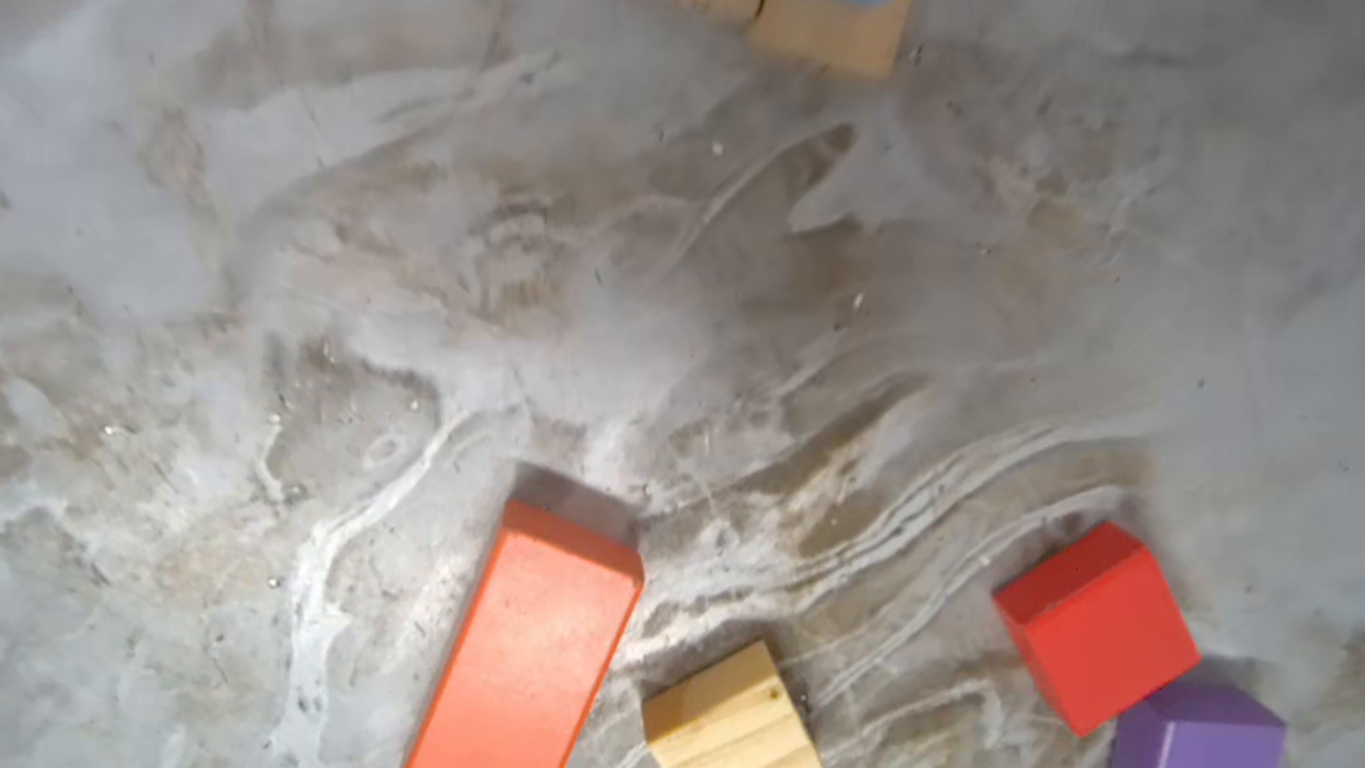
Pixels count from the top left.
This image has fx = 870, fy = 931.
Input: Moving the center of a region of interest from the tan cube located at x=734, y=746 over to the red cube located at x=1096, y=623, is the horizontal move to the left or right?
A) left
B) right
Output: B
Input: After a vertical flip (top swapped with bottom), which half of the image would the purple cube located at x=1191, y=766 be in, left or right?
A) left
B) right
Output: B
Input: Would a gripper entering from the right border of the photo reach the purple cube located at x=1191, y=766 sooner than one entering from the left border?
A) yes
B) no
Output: A
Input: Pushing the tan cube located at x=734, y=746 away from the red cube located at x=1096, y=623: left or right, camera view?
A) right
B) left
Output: B
